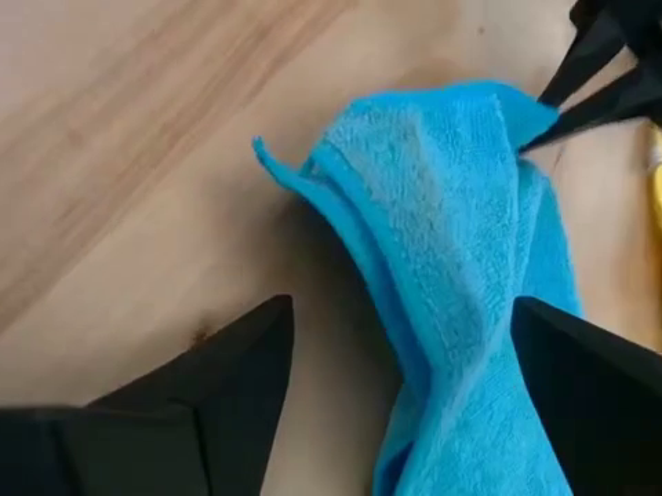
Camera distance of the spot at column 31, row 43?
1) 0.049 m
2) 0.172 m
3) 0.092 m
3
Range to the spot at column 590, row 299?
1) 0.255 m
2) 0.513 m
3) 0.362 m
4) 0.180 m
1
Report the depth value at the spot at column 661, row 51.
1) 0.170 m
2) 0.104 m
1
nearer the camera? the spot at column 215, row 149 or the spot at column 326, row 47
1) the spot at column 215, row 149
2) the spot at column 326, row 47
1
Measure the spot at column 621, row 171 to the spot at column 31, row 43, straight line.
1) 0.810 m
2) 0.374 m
2
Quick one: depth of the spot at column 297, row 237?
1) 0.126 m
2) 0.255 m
1
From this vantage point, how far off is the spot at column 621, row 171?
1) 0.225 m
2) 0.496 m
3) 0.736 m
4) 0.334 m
4
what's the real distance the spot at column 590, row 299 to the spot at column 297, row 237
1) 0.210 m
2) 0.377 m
1
